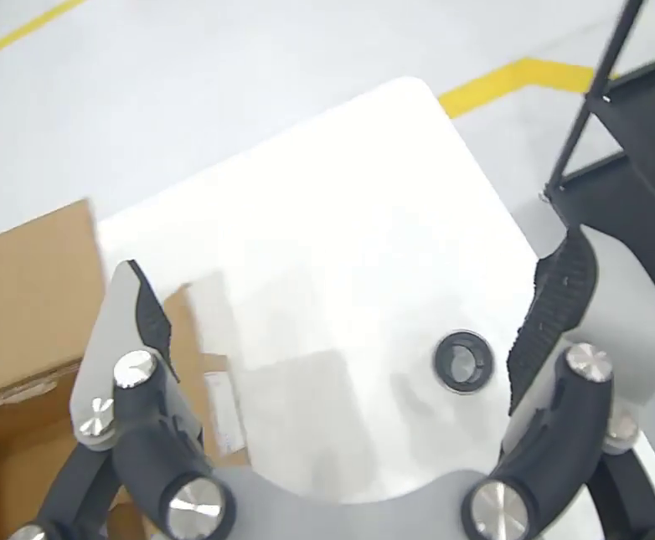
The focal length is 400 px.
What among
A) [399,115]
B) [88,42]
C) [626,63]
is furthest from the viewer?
[88,42]

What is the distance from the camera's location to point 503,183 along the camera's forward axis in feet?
3.491

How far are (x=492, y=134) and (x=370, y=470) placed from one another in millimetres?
1026

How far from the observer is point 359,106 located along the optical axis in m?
0.487

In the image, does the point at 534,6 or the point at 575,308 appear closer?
the point at 575,308

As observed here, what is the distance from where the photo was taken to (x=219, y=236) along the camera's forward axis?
19.26 inches

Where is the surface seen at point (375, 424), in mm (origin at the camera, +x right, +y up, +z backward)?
(43, -149, -392)

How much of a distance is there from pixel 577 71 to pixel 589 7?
0.884ft

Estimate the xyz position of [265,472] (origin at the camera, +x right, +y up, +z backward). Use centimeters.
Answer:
(-6.3, -19.8, -40.7)

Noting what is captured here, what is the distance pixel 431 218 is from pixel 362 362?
0.555ft

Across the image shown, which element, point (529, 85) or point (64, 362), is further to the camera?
point (529, 85)

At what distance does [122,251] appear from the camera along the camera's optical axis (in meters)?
0.519

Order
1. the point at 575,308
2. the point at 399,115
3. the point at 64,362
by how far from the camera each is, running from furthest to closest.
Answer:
the point at 399,115
the point at 64,362
the point at 575,308

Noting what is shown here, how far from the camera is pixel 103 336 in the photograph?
0.319ft

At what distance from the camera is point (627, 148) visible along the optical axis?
1.945 ft

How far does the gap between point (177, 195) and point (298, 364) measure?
0.269m

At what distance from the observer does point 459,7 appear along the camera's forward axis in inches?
49.43

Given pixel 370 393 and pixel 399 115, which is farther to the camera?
pixel 399 115

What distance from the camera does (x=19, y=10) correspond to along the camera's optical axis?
6.284 ft

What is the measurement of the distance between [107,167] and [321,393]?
1405 mm

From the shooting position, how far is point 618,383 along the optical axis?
0.075 meters

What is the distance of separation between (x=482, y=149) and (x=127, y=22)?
5.212ft

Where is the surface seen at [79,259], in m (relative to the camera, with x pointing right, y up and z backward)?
(-0.185, 0.008, -0.307)
